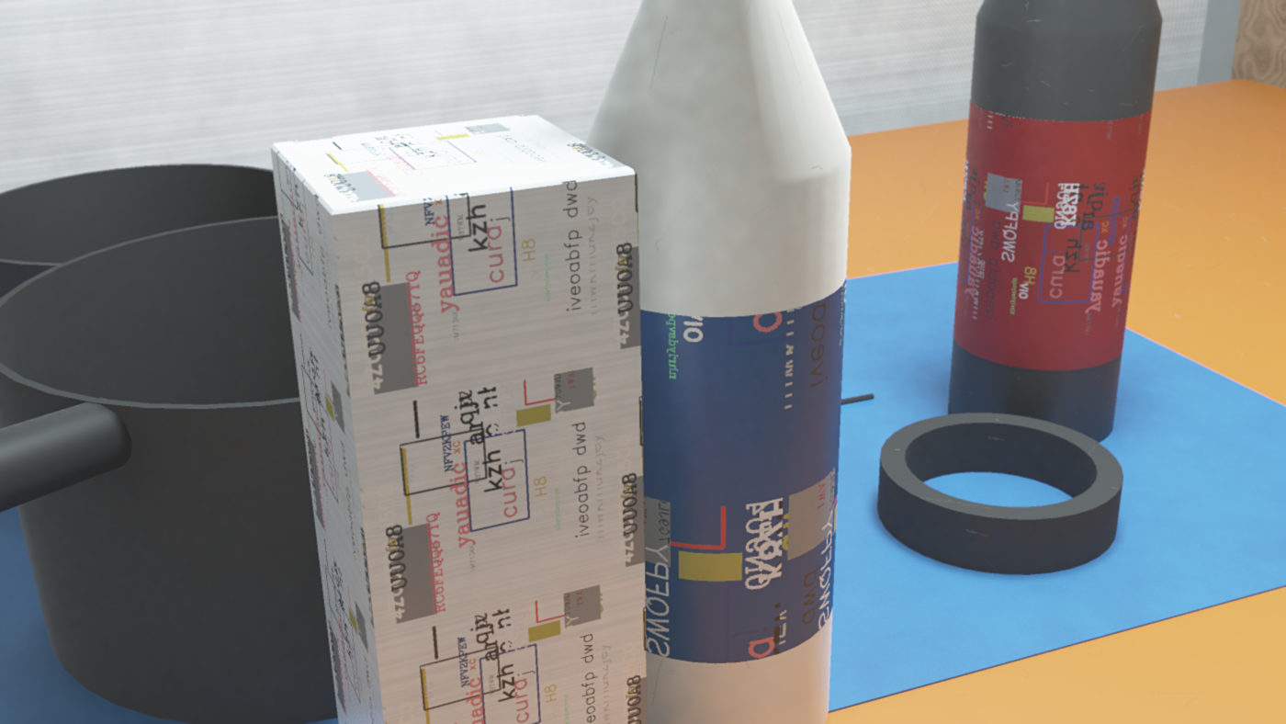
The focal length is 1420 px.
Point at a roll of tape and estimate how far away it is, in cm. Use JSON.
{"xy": [997, 526], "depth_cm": 53.6}
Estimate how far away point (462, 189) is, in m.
0.321
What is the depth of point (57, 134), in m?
0.982
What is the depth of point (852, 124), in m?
1.281
